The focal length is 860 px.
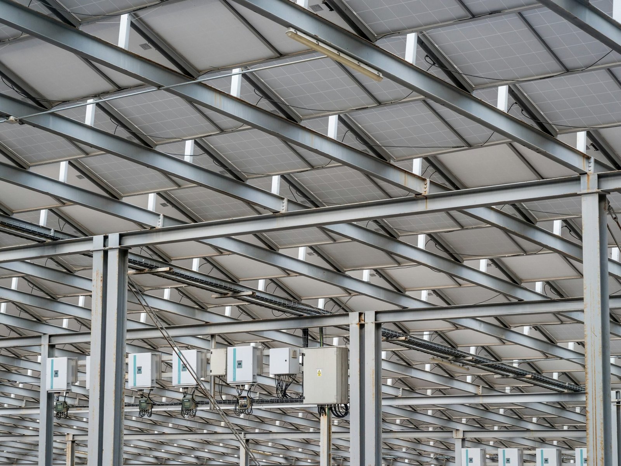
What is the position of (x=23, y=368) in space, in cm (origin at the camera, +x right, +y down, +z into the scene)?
(-1302, 615, 3906)

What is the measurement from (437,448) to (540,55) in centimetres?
4721

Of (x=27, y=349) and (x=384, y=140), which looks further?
(x=27, y=349)

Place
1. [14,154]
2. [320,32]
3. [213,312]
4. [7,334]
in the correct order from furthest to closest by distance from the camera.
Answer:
[7,334] > [213,312] > [14,154] > [320,32]

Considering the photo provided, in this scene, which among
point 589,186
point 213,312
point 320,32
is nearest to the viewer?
point 320,32

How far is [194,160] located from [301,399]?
44.4 ft

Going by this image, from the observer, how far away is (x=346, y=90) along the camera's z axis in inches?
598

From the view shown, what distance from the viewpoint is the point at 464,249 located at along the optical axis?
22.7m

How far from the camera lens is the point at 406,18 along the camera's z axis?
12.9 meters

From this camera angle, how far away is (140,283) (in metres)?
26.9

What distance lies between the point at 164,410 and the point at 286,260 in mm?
20022

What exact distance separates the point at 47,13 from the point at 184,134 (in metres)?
4.30

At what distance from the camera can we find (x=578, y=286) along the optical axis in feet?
81.3

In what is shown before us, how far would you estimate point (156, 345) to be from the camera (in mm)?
35312

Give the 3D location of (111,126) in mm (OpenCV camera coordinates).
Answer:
(-3938, -2102, 17047)

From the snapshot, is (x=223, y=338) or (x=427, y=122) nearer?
(x=427, y=122)

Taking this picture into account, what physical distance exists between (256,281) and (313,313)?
7.56 feet

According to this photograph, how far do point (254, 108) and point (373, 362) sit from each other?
1041 centimetres

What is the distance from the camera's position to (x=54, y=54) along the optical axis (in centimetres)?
1462

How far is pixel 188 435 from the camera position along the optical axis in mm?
48562

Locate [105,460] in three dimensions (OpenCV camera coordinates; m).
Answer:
(-4.30, 4.78, 18.08)

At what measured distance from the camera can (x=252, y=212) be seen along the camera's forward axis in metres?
20.8

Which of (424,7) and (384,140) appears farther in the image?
(384,140)
